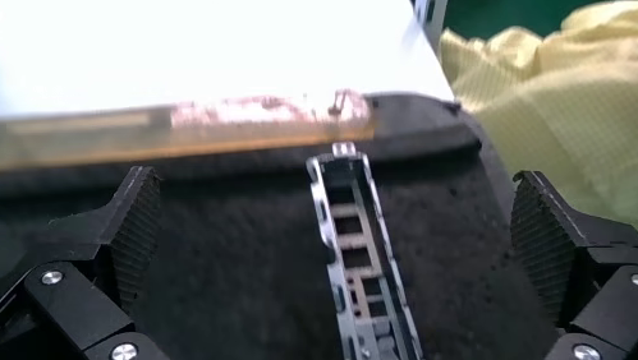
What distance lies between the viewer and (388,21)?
50.2 cm

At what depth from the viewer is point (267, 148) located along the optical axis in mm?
346

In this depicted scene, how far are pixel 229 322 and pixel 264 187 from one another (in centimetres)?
8.7

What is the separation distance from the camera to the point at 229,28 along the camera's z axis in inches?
18.94

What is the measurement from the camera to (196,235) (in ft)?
1.007

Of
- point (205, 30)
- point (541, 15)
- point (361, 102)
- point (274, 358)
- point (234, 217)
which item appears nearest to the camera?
point (274, 358)

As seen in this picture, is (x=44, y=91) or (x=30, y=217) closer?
(x=30, y=217)

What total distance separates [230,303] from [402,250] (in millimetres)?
97

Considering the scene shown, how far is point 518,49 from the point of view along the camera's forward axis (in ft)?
1.800

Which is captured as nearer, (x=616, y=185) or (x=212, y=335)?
(x=212, y=335)

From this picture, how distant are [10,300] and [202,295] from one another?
19.0 centimetres

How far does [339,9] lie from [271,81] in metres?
0.125

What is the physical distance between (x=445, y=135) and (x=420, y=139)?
0.055 feet

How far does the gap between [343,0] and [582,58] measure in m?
0.218

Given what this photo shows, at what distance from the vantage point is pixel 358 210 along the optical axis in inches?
11.33

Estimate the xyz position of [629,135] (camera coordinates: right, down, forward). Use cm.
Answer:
(22.0, -3.2, 39.7)

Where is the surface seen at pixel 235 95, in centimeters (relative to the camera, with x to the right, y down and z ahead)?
(-6.3, -6.4, 41.6)

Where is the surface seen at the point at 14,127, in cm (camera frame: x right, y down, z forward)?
(-19.5, -3.4, 35.0)

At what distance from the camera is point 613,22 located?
1.718ft

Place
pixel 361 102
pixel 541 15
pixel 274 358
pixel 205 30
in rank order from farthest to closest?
1. pixel 541 15
2. pixel 205 30
3. pixel 361 102
4. pixel 274 358

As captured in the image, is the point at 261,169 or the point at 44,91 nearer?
the point at 261,169

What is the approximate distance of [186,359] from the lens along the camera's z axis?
263 mm

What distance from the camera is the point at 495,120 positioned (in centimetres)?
43.5
